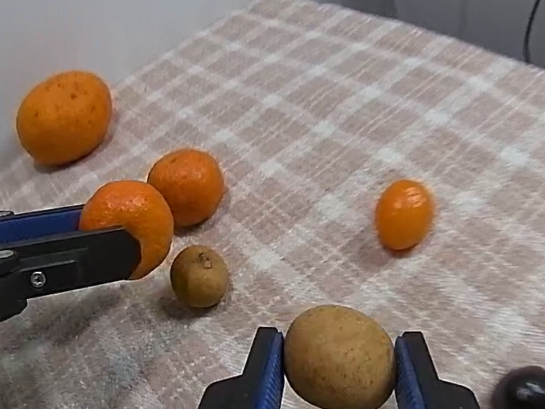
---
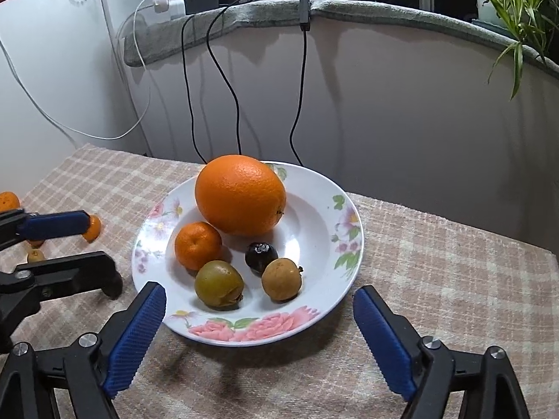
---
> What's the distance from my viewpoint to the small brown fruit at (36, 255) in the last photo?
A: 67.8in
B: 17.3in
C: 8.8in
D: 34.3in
C
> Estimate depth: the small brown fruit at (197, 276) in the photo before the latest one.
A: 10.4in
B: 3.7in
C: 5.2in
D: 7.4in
D
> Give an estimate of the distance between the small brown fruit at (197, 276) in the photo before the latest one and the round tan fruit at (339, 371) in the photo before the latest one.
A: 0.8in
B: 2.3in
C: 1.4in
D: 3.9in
D
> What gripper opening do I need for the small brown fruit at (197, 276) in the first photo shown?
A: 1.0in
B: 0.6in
A
